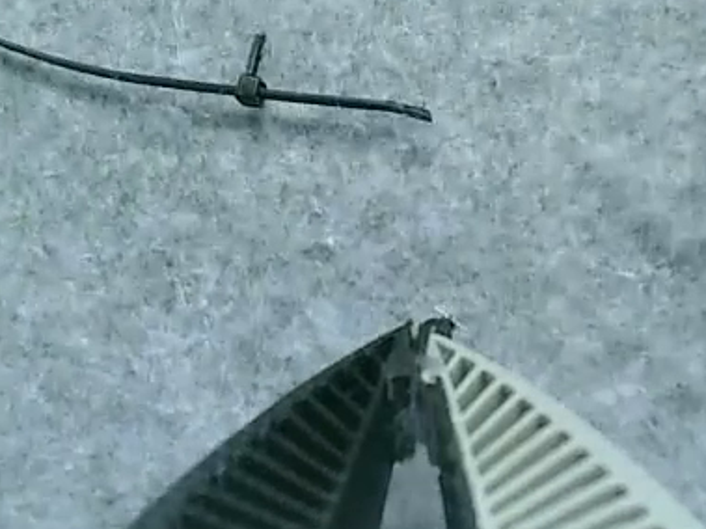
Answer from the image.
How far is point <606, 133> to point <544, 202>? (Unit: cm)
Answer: 1.5 cm
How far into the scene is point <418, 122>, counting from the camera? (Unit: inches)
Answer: 5.8 in
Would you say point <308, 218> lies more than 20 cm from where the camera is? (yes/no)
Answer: no
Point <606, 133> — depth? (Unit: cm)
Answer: 13.7 cm
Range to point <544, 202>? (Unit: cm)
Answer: 13.8 cm
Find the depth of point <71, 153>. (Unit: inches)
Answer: 6.6 in
